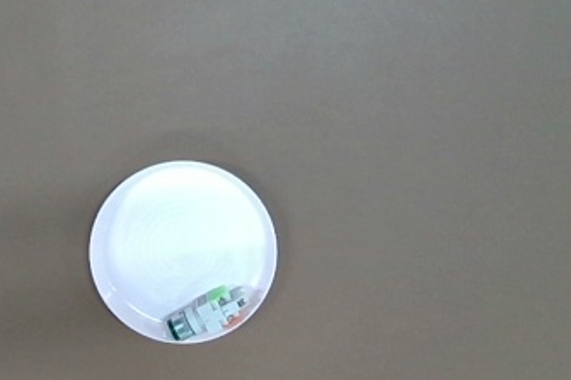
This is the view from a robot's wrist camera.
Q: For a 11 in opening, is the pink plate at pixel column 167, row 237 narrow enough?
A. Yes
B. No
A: A.
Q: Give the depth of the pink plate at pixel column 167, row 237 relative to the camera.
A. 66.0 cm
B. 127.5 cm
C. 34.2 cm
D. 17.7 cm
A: A.
